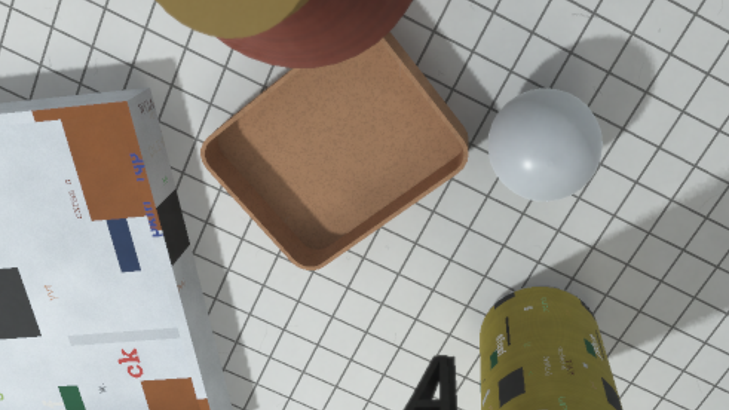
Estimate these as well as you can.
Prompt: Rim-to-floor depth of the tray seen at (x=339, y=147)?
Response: 16 mm

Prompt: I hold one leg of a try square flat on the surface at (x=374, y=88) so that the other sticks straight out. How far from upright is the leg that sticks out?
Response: 0°

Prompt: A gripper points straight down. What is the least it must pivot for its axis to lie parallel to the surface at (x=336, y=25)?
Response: 29°

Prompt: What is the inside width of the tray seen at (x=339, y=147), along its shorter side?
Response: 67 mm

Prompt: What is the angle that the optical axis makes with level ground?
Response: 65°

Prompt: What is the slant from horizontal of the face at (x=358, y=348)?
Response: 0°

